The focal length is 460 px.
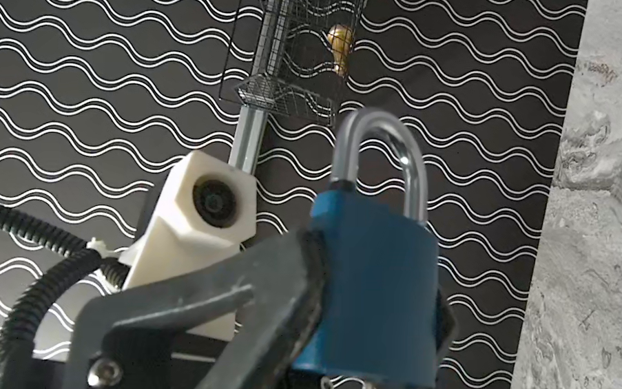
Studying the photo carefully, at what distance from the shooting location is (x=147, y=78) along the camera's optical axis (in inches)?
24.93

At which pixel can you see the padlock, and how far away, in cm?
(375, 295), 9.7 cm

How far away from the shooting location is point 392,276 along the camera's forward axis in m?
0.102

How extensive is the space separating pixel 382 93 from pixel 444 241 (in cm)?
20.7

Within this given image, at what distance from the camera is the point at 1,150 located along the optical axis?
2.062ft

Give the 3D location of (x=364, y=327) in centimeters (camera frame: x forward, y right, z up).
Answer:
(9.3, 1.1, -2.6)

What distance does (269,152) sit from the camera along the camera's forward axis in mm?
624

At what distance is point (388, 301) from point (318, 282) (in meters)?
0.020

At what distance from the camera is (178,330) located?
0.420 ft

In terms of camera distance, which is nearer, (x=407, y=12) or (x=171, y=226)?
(x=171, y=226)

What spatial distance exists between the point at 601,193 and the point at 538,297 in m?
0.142

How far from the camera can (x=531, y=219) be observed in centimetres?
60.8

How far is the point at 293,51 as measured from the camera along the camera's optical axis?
635 millimetres

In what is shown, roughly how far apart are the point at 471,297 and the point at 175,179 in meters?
0.517

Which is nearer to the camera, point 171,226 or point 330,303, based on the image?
point 330,303

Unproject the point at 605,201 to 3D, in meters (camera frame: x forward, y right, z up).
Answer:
(0.418, 0.287, -0.006)

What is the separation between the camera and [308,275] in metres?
0.088

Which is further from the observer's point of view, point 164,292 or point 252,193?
point 252,193
